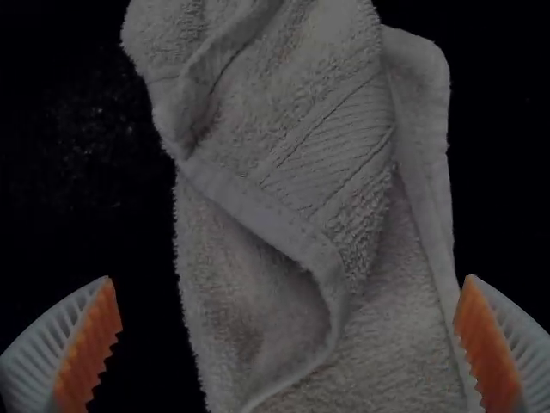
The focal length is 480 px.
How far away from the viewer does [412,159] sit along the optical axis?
19.1cm

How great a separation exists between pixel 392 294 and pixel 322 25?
0.314ft

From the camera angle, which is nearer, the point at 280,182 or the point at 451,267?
the point at 280,182

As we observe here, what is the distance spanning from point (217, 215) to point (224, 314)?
0.115 feet

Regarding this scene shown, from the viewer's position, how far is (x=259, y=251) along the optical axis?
161 millimetres

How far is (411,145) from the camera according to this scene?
0.193 meters

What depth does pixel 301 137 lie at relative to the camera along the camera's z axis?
133 mm

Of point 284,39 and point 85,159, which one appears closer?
point 284,39

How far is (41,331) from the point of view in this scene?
0.309ft

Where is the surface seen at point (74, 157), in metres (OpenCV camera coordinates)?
(-0.089, -0.025, 0.186)

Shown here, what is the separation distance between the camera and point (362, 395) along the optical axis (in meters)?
0.159

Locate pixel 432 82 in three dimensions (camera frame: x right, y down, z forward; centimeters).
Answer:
(6.7, -5.9, 19.3)

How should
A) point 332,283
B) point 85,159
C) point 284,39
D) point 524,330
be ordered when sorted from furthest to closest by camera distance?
point 85,159 > point 284,39 > point 332,283 > point 524,330

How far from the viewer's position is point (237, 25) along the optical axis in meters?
0.147

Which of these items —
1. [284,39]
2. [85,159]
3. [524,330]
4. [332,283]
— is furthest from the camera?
[85,159]

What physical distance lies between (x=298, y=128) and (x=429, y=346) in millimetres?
91

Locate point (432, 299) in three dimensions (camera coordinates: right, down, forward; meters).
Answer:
(0.055, 0.031, 0.163)

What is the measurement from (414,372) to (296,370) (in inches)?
2.05

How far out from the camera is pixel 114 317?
0.121 m

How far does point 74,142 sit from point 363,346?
14.5cm

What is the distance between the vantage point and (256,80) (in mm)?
151

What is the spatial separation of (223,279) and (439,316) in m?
0.080

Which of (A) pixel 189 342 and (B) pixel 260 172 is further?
(A) pixel 189 342
